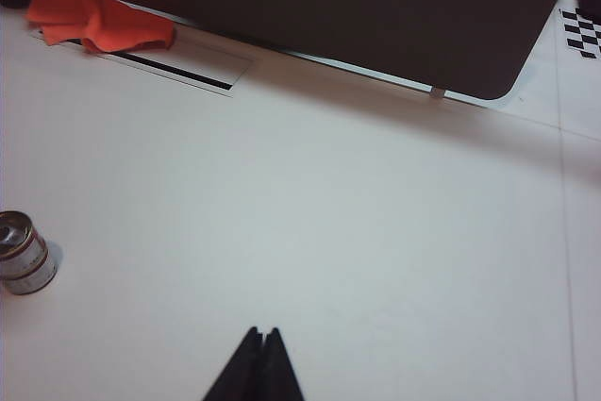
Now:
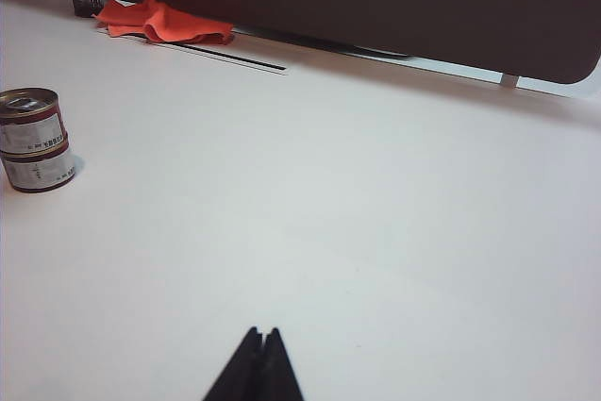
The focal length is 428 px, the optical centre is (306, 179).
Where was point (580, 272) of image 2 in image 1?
[459, 332]
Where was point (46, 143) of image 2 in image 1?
[31, 263]
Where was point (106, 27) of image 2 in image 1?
[39, 29]
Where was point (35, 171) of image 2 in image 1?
[26, 282]
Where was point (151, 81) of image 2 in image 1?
[102, 121]
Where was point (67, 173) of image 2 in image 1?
[51, 272]
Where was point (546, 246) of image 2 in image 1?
[439, 307]
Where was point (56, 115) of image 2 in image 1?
[34, 239]
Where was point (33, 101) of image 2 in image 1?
[11, 230]
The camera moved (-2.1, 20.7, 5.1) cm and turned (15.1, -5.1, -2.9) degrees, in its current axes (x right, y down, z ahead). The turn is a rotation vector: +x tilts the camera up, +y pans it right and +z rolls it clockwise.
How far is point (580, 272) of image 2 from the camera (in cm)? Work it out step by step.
In image 1: (459, 332)
Lens distortion: small
Corrected for the turn = (459, 332) rotated by (-15.1, 5.1, 2.9) degrees = (518, 497)
Disparity in y = 497 - 272 = 225 px
Pixels from centre = 497 - 179 = 318 px
Depth = (focal length × move down - pixels from centre × move ahead) / disparity = (428 × 20.7 - 318 × 5.1) / 225 = (8859.6 - 1621.8) / 225 = 7237.8 / 225 = 32.2 cm
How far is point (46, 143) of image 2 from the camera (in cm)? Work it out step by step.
In image 1: (31, 263)
Lens distortion: small
Corrected for the turn = (31, 263) rotated by (-15.1, 5.1, 2.9) degrees = (55, 367)
Disparity in y = 367 - 143 = 224 px
Pixels from centre = 367 - 179 = 188 px
Depth = (focal length × move down - pixels from centre × move ahead) / disparity = (428 × 20.7 - 188 × 5.1) / 224 = (8859.6 - 958.8) / 224 = 7900.8 / 224 = 35.3 cm
